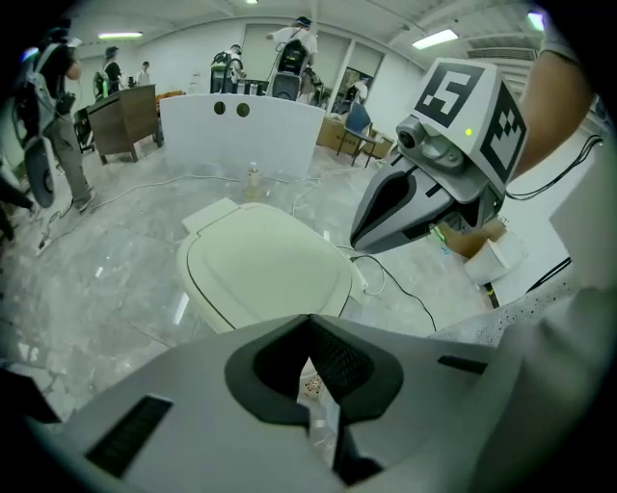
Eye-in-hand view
Answer this for the image: pixel column 303, row 109 closer to the camera than pixel column 332, row 114? Yes or no?

Yes

I need the actual distance from the white curved partition located at column 241, row 134 to pixel column 262, row 150, not the on-screen one. Measure in cm.

It comes to 22.2 cm.

Distance of pixel column 335, row 121 relative to pixel column 235, row 141? Measure in cm.

approx 181.7 cm

What's the camera depth reading for the white curved partition located at column 241, row 134? Measure in cm.

That's 95.5 cm.

please estimate depth for pixel column 255, row 235
Measure in cm.

Depth: 22.5 cm.

What's the z-distance of pixel column 335, row 121 from the camera? Measure in cm.

Somewhere near 195.3 cm.

